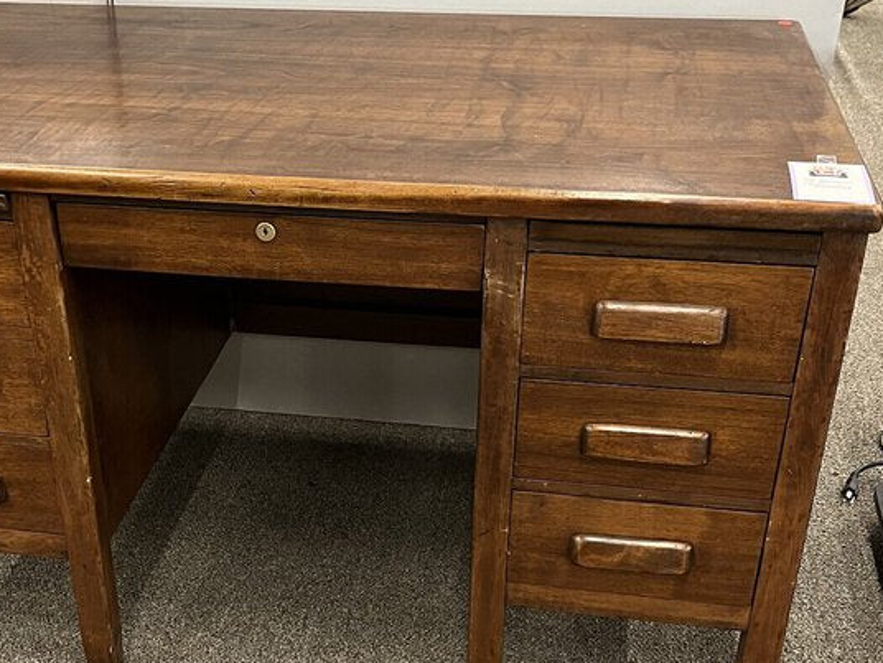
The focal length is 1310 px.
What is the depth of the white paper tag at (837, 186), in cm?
120.3
